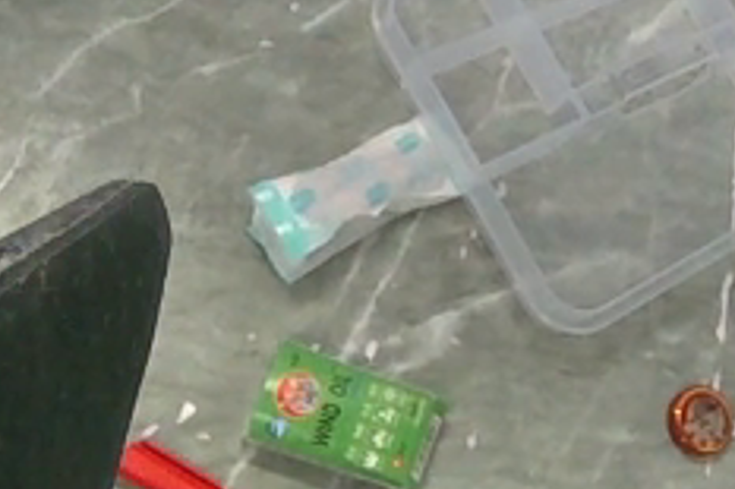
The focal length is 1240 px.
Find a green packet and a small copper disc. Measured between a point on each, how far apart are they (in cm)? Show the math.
Green packet: pixel (329, 411), depth ~ 41.0 cm
Small copper disc: pixel (701, 418), depth ~ 47.0 cm
Difference in the image plane ~ 13.4 cm
Depth difference = 47.0 - 41.0 = 6.0 cm
Distance = sqrt(difference in the image plane**2 + depth difference**2) = sqrt(13.4**2 + 6.0**2) = 14.7 cm
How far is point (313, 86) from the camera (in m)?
0.482
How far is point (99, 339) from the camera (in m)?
0.129
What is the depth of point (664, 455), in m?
0.463
